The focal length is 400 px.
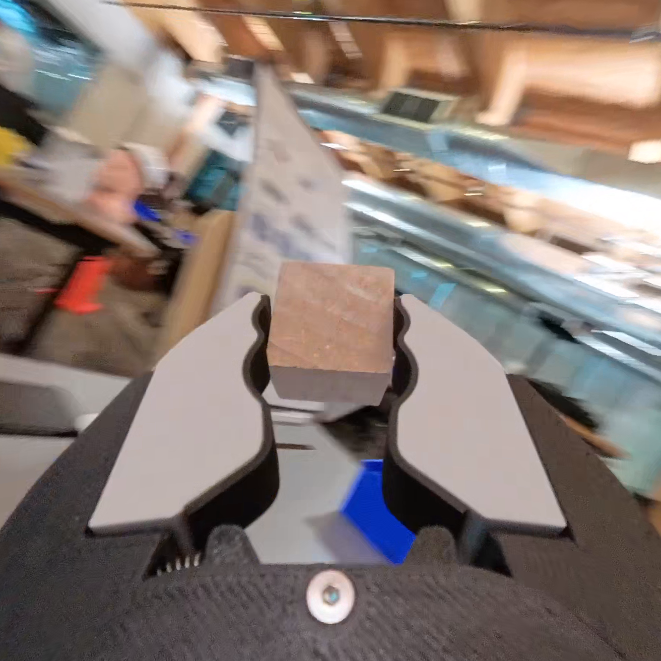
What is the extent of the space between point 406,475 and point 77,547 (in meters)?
0.052

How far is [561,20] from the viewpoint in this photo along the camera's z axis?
266.0 centimetres

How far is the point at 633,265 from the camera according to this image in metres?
4.243

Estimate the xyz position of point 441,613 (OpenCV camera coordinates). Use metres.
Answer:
(0.014, 0.034, 0.049)

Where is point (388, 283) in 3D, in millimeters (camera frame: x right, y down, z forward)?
(19, -15, 131)

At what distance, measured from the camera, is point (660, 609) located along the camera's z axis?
0.052 meters

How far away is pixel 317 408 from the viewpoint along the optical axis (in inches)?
25.78

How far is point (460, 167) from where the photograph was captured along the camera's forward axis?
337.1cm

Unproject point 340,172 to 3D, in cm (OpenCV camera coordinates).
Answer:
(2.0, -28.9, 73.0)

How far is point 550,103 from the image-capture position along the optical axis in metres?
3.374

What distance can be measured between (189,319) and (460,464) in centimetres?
38.7

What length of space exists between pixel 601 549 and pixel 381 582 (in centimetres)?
3.4

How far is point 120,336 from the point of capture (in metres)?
2.882

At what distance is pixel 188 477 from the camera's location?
7.0 cm

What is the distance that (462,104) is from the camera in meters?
3.881
